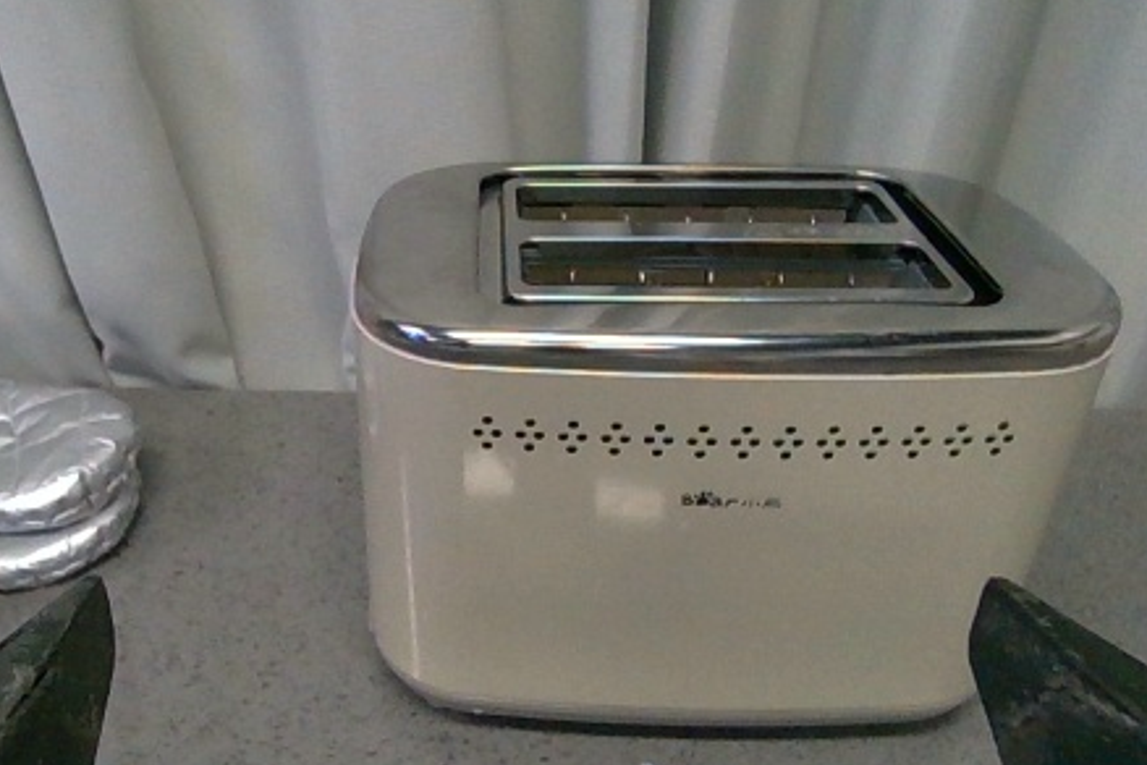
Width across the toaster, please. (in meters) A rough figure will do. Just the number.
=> 0.24
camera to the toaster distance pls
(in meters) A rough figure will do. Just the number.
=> 0.33
